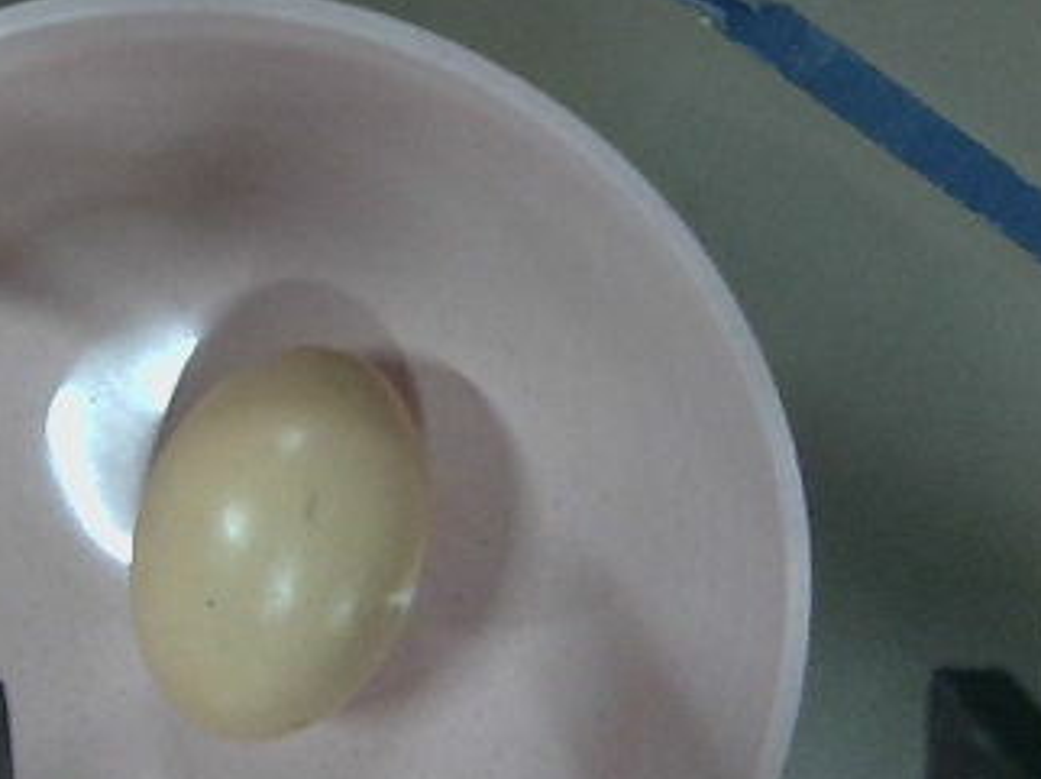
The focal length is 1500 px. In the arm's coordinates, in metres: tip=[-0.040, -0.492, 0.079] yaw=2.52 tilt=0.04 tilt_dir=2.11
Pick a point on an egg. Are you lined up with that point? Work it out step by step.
Egg: pixel (286, 505)
Where the gripper would land: (420, 555)
Gap right in the picture ~ -0.018 m
Gap up in the picture ~ 0.008 m
Picture right, in the arm's axes = (cos(yaw), sin(yaw)) = (cos(2.52), sin(2.52)) = (-0.813, 0.582)
Picture up, in the arm's axes = (-sin(yaw), cos(yaw)) = (-0.582, -0.813)
Move = gap right * picture right + gap up * picture up = -0.018 * (-0.813, 0.582) + 0.008 * (-0.582, -0.813) = (0.010, -0.017) m
Target = tip + move = (-0.040, -0.492) + (0.010, -0.017) = (-0.030, -0.509) m
Length of the move = sqrt(0.010**2 + (-0.017)**2) = 0.01972 m
Lined up (within 0.02 m)? 0.01972 < 0.02, so yes
